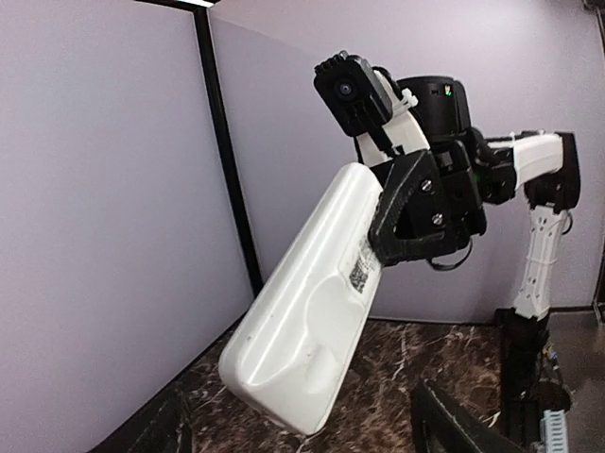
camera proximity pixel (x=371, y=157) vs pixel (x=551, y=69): Pixel (x=371, y=157)
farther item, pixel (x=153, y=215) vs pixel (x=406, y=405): Pixel (x=153, y=215)
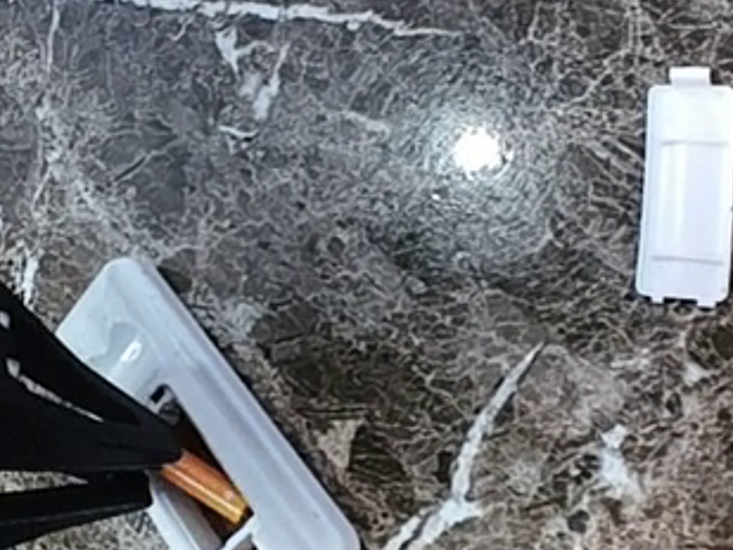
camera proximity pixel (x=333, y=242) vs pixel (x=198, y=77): Pixel (x=333, y=242)
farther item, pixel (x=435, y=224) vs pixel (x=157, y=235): Pixel (x=157, y=235)
